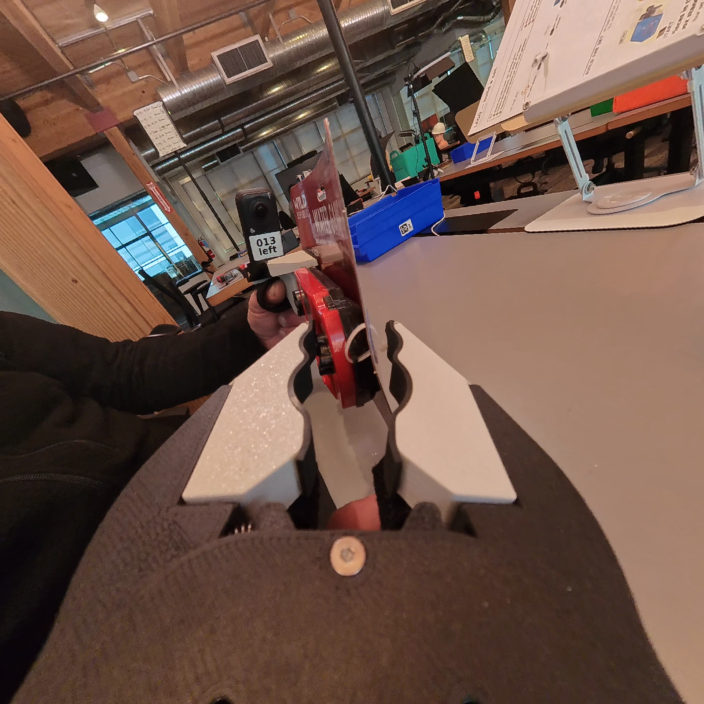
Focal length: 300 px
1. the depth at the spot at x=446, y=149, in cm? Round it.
451 cm
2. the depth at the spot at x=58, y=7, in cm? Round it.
289 cm
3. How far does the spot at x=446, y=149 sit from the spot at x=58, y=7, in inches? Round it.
182 in
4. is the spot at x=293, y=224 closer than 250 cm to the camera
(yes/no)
no
